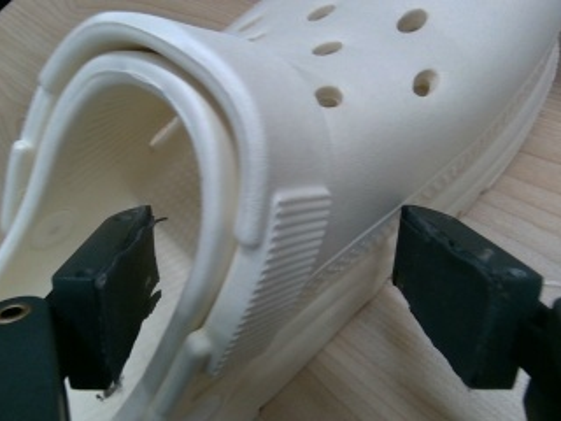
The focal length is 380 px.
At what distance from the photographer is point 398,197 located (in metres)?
0.087

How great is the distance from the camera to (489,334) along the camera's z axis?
6.9cm

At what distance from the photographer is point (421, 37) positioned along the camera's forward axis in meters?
0.084

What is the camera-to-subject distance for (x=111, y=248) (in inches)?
2.86

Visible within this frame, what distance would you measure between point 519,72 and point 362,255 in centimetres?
5.5

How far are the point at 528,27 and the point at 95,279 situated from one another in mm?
104

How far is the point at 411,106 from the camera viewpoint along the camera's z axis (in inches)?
3.13

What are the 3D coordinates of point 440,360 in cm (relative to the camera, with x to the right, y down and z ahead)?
(5.0, 4.7, 12.5)

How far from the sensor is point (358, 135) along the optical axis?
74 millimetres

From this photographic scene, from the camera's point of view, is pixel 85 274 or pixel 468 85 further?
pixel 468 85

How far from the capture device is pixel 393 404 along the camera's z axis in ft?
0.403

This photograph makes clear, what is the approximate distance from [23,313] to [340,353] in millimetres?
101

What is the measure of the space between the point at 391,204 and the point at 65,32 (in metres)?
0.288

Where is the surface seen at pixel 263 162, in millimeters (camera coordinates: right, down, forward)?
(-3, -8, 60)

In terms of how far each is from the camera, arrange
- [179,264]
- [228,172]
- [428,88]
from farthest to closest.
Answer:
[179,264]
[428,88]
[228,172]

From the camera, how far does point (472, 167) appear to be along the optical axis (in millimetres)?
104

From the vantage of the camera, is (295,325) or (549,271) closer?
(295,325)
